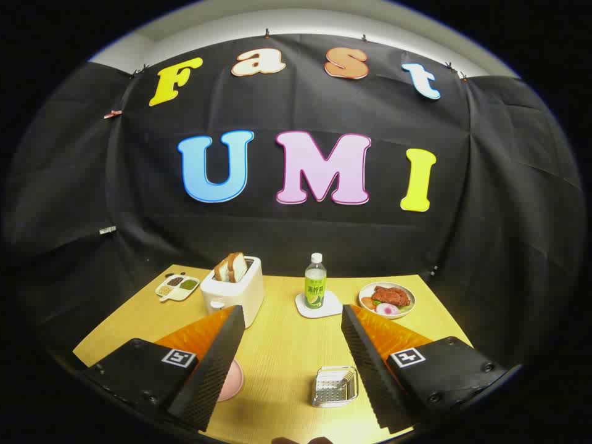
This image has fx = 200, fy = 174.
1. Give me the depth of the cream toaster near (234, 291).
449 mm.
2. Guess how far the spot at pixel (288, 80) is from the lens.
663 mm.
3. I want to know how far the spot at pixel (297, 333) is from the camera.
473 mm.
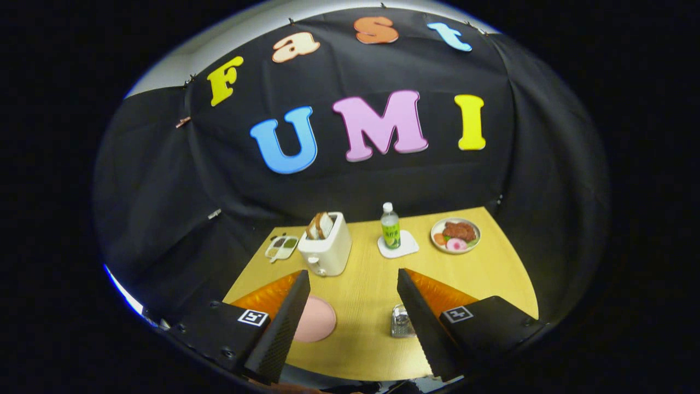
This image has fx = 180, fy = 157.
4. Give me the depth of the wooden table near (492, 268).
426 mm.
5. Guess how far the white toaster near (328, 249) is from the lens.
529 mm.
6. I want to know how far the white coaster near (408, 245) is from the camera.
643 mm.
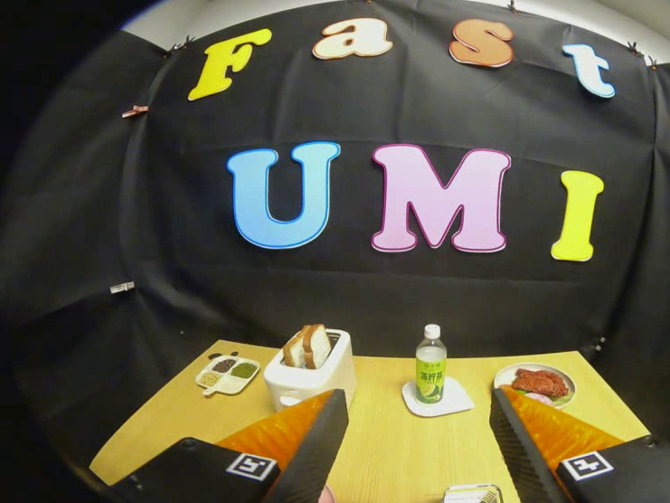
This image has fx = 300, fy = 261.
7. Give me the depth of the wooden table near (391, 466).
371 mm.
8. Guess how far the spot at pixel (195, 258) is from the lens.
978 mm.
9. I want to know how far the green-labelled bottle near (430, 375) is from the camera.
498 mm.
